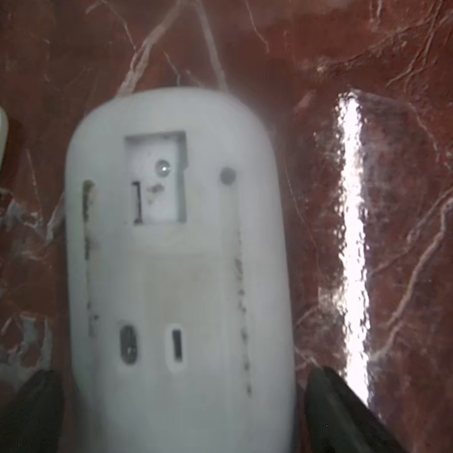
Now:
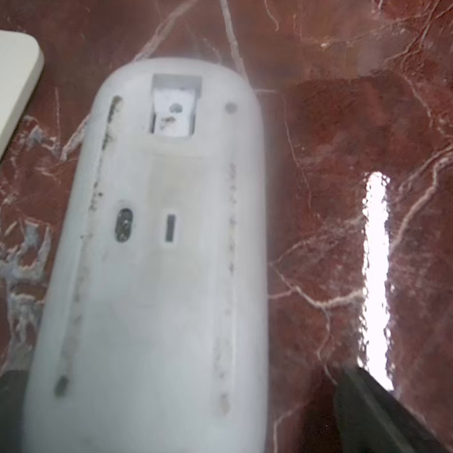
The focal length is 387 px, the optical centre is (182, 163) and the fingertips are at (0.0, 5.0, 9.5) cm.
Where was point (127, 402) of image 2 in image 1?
out of view
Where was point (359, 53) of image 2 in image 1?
[358, 76]
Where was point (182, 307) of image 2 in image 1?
[202, 433]
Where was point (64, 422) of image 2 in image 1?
out of view
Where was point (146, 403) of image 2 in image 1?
out of view
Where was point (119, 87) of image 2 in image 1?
[89, 164]
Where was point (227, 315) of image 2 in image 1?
[249, 440]
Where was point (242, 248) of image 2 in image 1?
[258, 364]
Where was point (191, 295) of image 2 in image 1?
[209, 419]
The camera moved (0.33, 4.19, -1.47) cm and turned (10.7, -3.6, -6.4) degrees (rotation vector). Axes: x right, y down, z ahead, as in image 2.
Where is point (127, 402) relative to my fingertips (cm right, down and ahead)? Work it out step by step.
Match in image 1: out of view, so can't triangulate
Depth by eye ≈ 7.8 cm
Right of the camera ≈ -1.1 cm
Down from the camera ≈ 4.5 cm
From the fingertips = (right, down, depth) - fingertips = (-1.1, 4.5, 7.8) - (0.0, 5.0, 9.5) = (-1.1, -0.5, -1.7) cm
Would closing now pinch that exact spot? maybe
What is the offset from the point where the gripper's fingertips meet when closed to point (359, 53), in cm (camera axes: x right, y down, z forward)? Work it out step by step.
Match in image 1: (358, 76)
Lens distortion: small
Without the rotation = (358, 76) rotated by (-10.7, 3.6, 6.4) degrees = (389, 170)
Shift in y = 170 - 53 = 117 px
Pixels from centre = 170 - 163 = 7 px
Depth = (focal length * move down - pixels from centre * move ahead) / shift = (387 * 4.19 - 7 * (-1.47)) / 117 = (1621.53 - (-10.29)) / 117 = 1631.82 / 117 = 13.9 cm
Right of the camera ≈ 6.4 cm
Down from the camera ≈ -3.7 cm
From the fingertips = (right, down, depth) - fingertips = (6.4, -3.7, 13.9) - (0.0, 5.0, 9.5) = (6.4, -8.7, 4.4) cm
Would closing now pinch that exact spot? no
